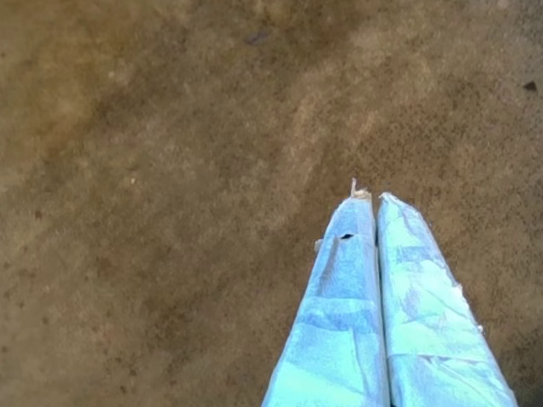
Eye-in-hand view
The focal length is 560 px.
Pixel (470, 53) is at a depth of 23.0 in.
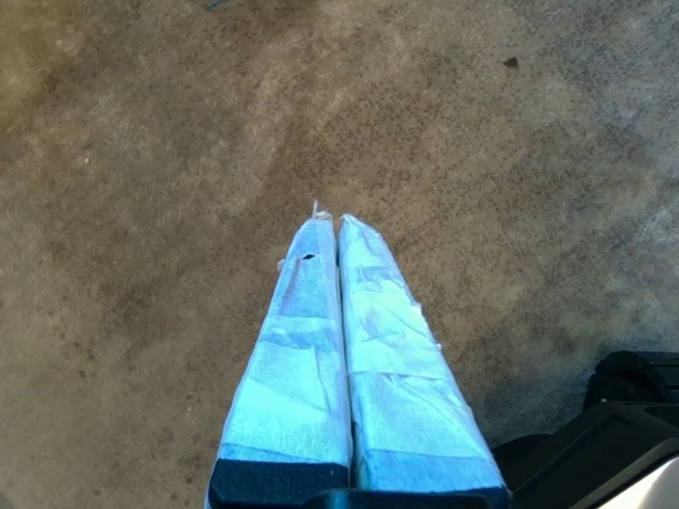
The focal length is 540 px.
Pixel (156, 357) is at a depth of 21.5 in.
